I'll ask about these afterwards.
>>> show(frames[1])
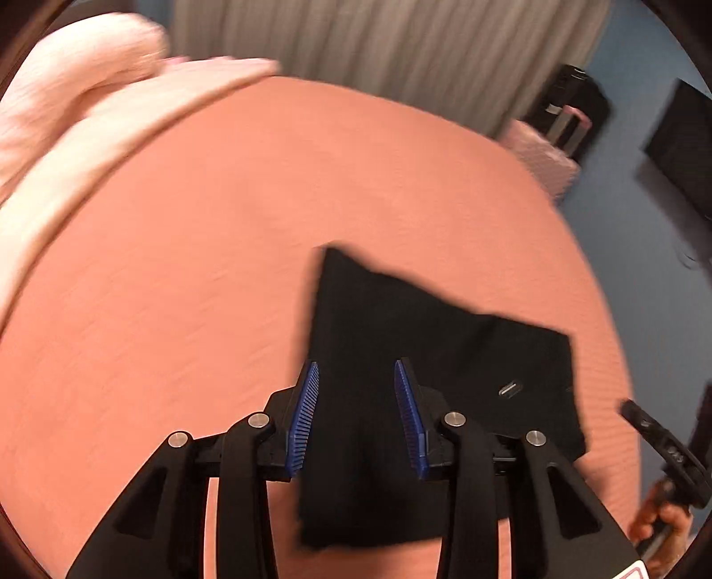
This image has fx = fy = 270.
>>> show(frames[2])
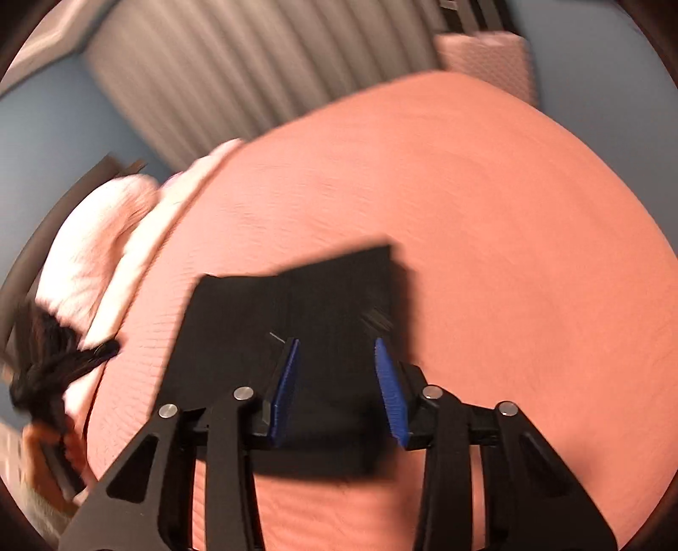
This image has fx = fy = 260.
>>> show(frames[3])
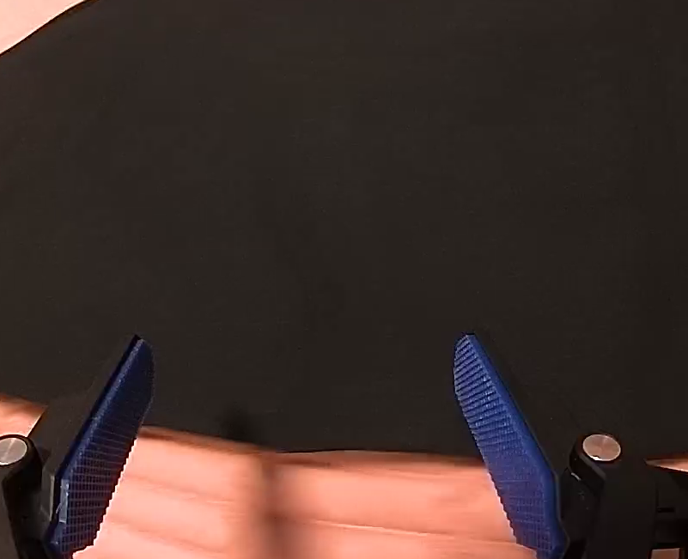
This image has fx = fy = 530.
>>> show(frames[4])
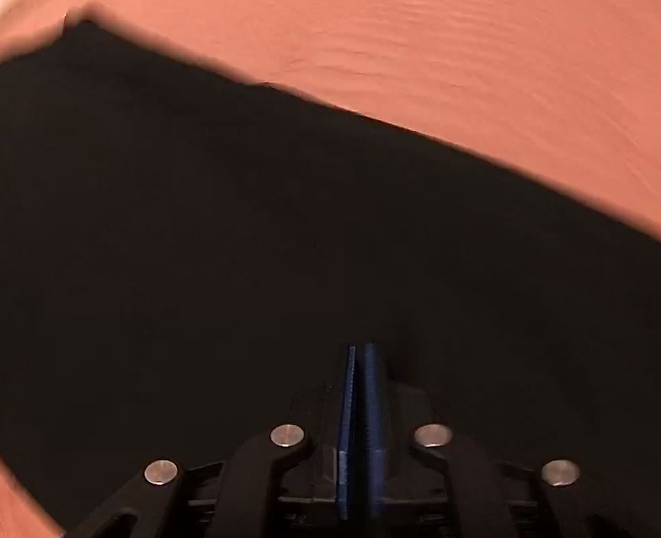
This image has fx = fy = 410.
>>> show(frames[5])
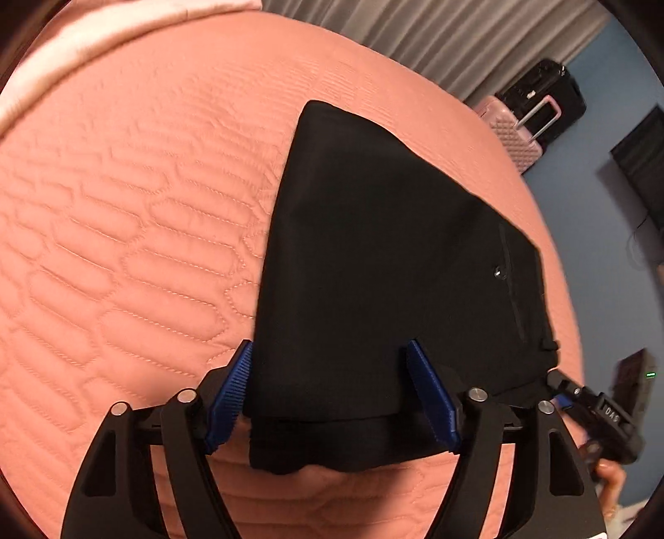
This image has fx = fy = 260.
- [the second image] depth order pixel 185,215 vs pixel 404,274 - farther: pixel 185,215
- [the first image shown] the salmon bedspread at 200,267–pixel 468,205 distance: 413 millimeters
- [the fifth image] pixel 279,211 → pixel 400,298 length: 95 millimeters
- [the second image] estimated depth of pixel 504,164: 303 millimeters
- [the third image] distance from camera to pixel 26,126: 237 millimeters
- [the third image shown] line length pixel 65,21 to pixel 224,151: 177 millimeters
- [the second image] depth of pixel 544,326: 166 millimeters
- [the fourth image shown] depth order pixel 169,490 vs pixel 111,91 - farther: pixel 111,91
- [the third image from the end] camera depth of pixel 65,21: 261 millimeters
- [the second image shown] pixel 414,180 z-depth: 361 millimeters
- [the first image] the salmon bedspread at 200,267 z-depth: 223 millimeters
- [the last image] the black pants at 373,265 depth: 164 millimeters
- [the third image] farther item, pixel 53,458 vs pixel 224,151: pixel 224,151
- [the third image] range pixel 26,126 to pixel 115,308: 134 millimeters
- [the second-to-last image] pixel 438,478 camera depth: 72 millimeters
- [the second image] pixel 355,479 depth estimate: 148 millimeters
